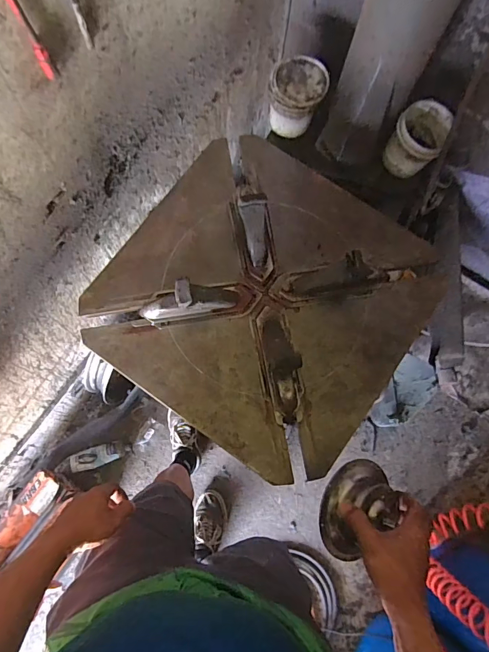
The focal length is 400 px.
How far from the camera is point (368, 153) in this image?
1080 millimetres

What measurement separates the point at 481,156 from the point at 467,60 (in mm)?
293

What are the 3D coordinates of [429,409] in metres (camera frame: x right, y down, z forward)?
(0.694, 0.334, 1.535)

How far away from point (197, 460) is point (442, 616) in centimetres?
84.0

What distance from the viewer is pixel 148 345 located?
29.64 inches

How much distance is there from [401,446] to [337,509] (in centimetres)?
104.7

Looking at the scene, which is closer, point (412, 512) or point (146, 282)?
point (412, 512)

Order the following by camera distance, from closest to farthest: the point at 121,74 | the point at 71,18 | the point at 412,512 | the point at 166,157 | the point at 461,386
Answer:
1. the point at 412,512
2. the point at 71,18
3. the point at 121,74
4. the point at 166,157
5. the point at 461,386

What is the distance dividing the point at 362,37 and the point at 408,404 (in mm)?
918

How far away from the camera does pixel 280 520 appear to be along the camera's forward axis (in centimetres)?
132.9

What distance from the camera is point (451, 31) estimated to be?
42.80 inches

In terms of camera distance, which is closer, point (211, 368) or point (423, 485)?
point (211, 368)

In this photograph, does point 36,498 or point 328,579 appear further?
point 328,579

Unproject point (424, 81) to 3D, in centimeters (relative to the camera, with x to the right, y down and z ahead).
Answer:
(46.2, -61.6, 117.8)

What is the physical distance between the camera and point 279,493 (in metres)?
1.367

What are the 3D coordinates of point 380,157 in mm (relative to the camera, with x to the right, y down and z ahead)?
(336, -406, 1104)

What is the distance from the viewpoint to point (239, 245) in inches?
32.81

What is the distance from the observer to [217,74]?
1.054 metres

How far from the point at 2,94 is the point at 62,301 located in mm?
464

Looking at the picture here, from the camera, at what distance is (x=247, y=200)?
30.99 inches

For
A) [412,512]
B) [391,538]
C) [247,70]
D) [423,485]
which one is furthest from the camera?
[423,485]

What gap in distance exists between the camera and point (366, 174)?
112.1 centimetres

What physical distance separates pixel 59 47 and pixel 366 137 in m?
0.714
